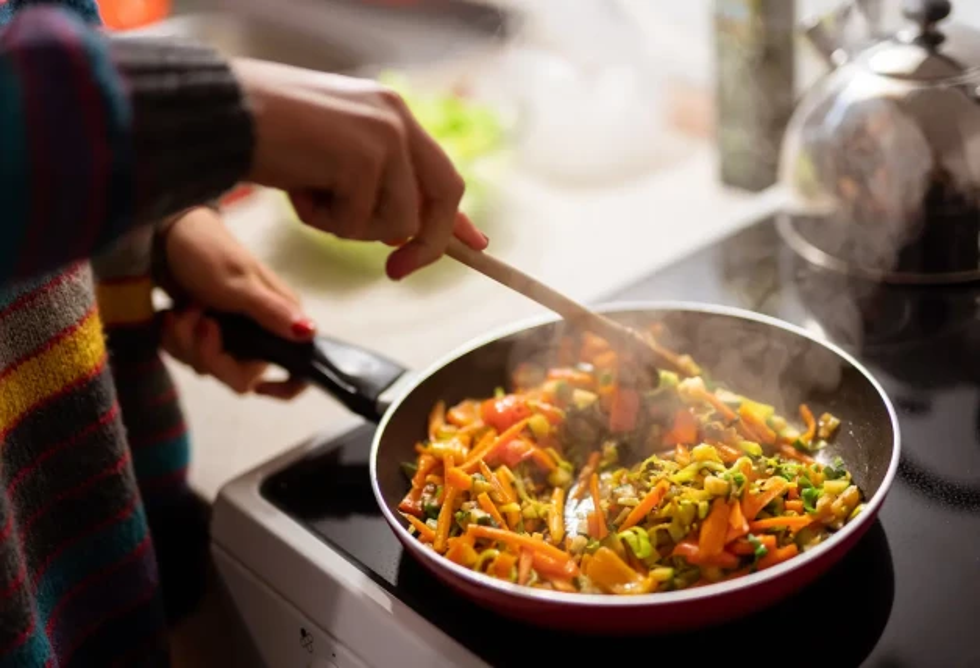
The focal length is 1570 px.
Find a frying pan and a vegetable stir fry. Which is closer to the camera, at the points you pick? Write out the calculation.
Frying pan: pixel (690, 331), depth ≈ 89.8 cm
Vegetable stir fry: pixel (615, 509), depth ≈ 77.7 cm
Compare the depths: 77.7 < 89.8
Answer: vegetable stir fry
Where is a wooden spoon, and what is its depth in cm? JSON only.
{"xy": [553, 300], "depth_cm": 81.8}
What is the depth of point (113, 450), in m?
0.784
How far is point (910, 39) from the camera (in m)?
0.956
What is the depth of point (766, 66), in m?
1.108
